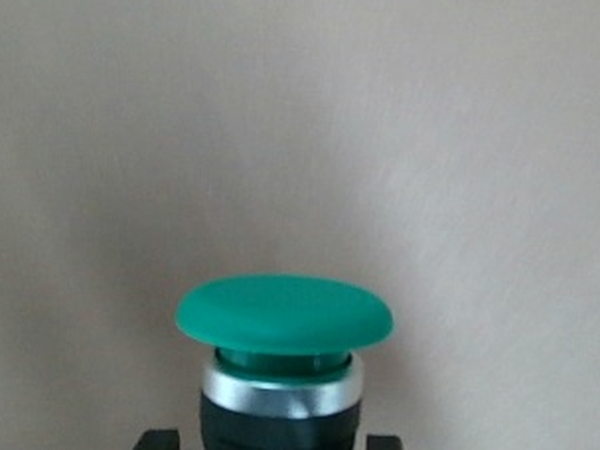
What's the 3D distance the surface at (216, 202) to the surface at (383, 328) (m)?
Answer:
Close to 0.099 m.
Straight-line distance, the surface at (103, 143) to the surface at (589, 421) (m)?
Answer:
Roughly 0.163 m in a straight line.
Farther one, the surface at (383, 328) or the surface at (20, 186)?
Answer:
The surface at (20, 186), I'd say.
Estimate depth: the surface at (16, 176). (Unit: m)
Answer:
About 0.223 m.
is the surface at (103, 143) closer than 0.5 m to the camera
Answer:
yes
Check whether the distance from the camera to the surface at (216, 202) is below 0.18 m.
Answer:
no
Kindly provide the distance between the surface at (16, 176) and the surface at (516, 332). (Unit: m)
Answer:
0.152 m
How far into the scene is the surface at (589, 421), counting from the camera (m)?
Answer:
Close to 0.221 m.
